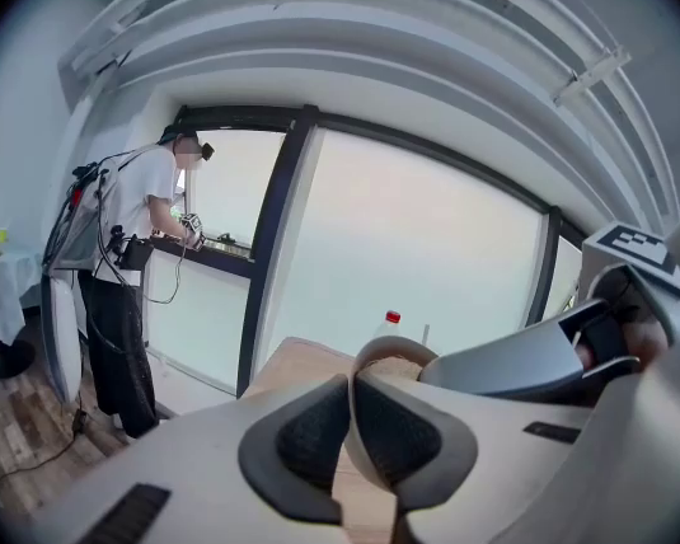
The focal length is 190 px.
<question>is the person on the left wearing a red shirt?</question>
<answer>no, it's white</answer>
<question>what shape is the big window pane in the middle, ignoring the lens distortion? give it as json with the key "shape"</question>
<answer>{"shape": "rectangle"}</answer>
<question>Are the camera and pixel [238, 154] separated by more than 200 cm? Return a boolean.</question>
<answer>false</answer>
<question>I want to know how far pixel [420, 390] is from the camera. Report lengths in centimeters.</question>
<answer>The estimated depth of pixel [420, 390] from the camera is 6.9 cm.</answer>
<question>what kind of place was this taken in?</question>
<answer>a white room with big frosted windows</answer>
